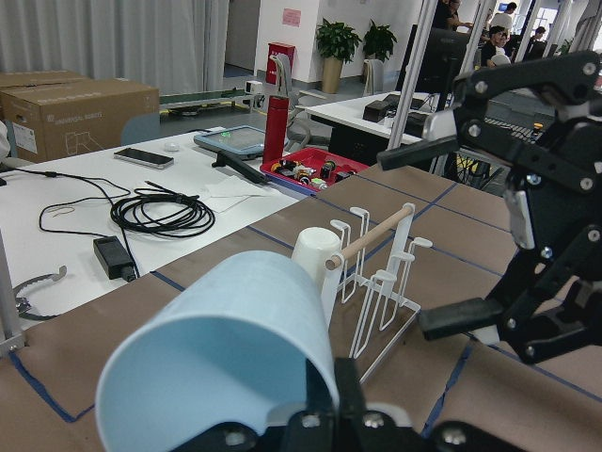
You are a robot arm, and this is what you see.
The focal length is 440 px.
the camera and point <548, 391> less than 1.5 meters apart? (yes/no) Yes
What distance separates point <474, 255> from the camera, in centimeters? 94.3 centimeters.
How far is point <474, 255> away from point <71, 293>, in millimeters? I get 795 millimeters.
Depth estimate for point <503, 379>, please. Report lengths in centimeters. I'd estimate 62.6 centimeters.
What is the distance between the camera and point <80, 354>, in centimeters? Around 54.8 centimeters.
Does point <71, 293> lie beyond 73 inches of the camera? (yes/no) No
